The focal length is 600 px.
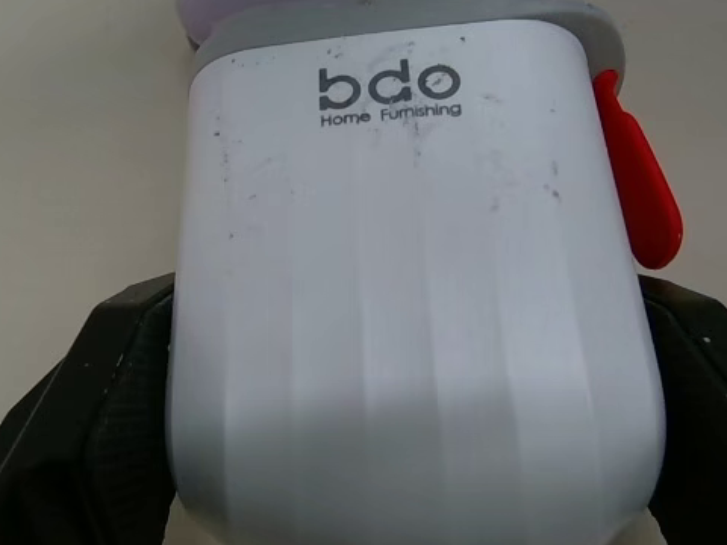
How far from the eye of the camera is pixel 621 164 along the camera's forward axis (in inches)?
3.40

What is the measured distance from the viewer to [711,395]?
66 millimetres

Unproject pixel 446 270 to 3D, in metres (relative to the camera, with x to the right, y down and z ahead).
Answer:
(0.010, 0.000, 0.069)

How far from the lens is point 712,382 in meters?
0.066

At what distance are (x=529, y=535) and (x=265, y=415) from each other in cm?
3.1

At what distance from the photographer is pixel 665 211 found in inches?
3.14

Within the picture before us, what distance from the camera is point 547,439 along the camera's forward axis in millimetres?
63

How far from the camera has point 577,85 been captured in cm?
8.2

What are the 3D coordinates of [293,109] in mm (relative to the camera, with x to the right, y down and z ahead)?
(-10, -22, 80)

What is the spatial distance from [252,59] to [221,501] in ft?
0.195

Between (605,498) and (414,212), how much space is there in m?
0.038

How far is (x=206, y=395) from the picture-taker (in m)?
0.067

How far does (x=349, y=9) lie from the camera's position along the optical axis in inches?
3.33

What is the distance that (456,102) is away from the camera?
7.9 cm

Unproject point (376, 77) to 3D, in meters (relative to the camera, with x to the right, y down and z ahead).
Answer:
(0.002, -0.027, 0.081)

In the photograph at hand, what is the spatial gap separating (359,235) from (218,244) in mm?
18

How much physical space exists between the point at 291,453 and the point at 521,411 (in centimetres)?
2.5
